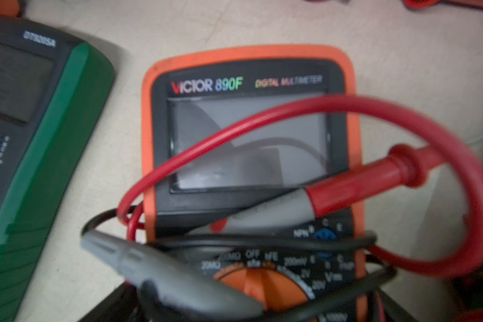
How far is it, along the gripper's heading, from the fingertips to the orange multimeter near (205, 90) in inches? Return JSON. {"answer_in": 0.5}
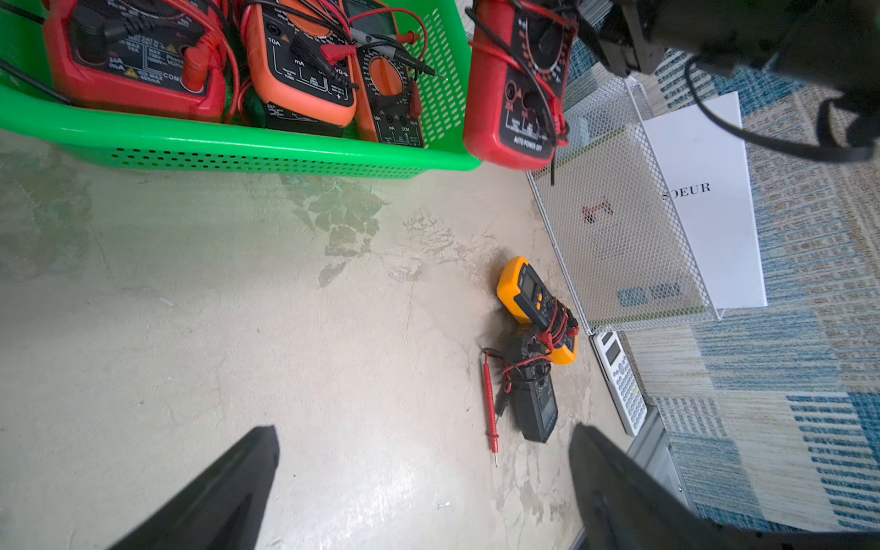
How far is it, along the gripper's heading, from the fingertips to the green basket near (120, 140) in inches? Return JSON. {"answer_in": 3.5}
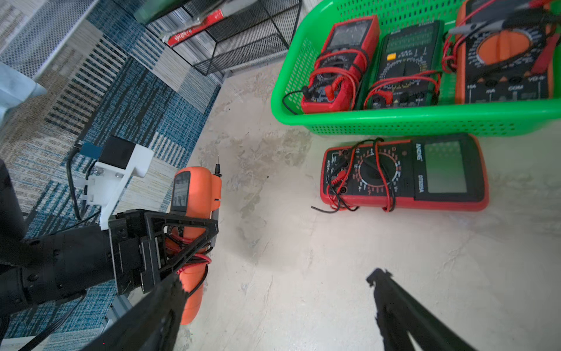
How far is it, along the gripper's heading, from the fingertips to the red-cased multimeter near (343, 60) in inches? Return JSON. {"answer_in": 11.6}
